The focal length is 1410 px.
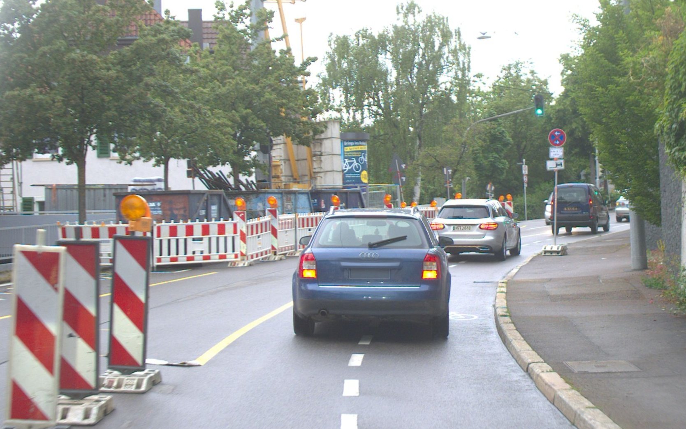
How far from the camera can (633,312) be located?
17750 mm

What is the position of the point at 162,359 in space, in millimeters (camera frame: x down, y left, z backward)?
(1388, 1740, -13576)

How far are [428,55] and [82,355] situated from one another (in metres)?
65.8

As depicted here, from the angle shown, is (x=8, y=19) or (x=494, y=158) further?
(x=494, y=158)

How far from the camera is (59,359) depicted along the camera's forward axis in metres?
8.25

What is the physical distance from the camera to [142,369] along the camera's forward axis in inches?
439

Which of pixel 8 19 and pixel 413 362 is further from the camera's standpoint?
pixel 8 19

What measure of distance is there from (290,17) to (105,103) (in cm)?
1855

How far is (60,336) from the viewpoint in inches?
330

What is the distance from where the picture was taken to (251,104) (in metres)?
43.2

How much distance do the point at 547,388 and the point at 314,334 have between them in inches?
164

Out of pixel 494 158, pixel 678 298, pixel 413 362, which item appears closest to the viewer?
pixel 413 362

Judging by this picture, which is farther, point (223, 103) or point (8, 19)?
point (223, 103)

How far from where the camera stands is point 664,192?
76.0 feet

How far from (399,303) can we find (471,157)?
5135 centimetres

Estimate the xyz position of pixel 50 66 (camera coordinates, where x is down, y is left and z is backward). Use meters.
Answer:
(-3.39, 6.73, -32.41)

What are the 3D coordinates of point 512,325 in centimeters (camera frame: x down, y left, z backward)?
(127, -197, -1635)

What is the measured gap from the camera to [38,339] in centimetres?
821

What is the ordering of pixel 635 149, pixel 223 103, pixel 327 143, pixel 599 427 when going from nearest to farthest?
1. pixel 599 427
2. pixel 635 149
3. pixel 223 103
4. pixel 327 143

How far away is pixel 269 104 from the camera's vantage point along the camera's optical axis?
4333 centimetres

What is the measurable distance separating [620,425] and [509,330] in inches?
271

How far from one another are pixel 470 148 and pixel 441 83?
32.1ft

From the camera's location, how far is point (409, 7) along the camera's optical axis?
76427mm
